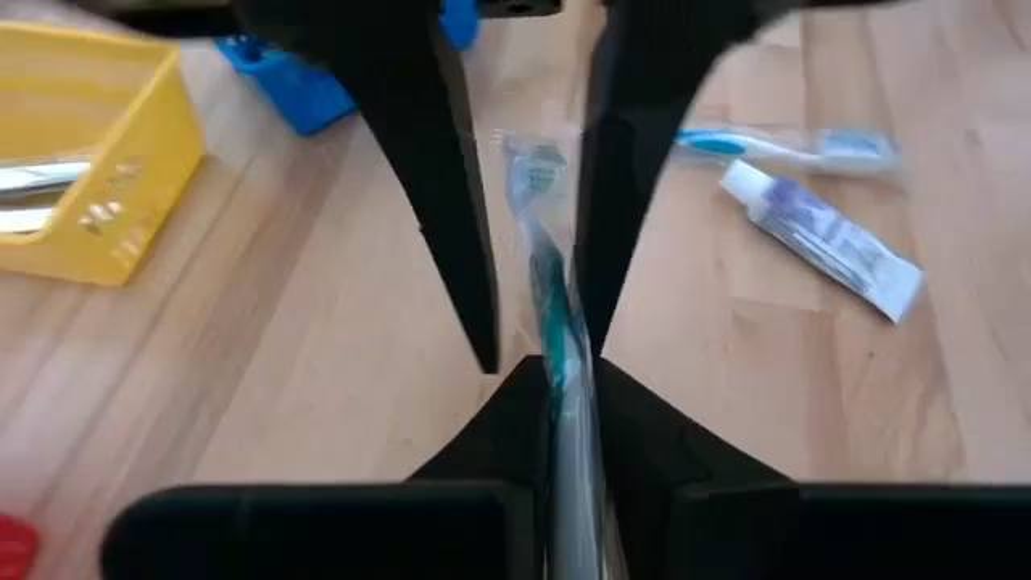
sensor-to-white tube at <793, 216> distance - 0.242 m
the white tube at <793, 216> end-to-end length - 0.104 m
